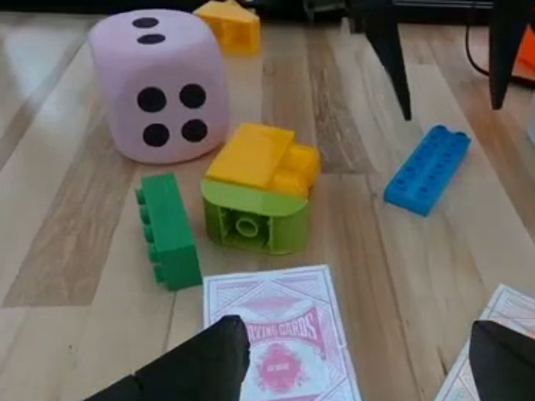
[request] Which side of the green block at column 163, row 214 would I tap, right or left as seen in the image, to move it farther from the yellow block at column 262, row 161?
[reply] right
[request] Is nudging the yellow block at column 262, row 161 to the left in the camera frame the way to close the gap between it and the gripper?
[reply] no
